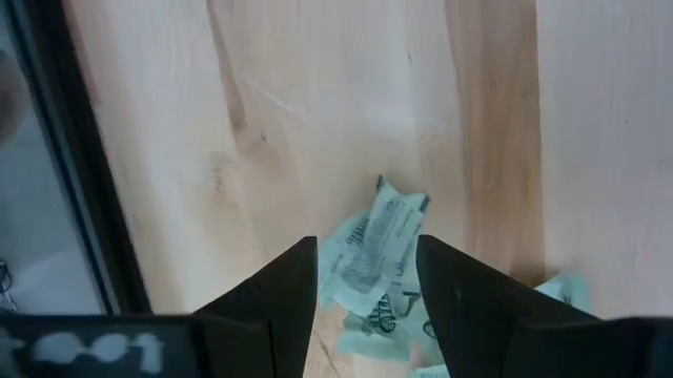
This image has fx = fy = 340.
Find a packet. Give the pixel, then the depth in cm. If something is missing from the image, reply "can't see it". (x=373, y=247), 13.3 cm
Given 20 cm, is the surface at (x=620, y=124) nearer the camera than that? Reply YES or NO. YES
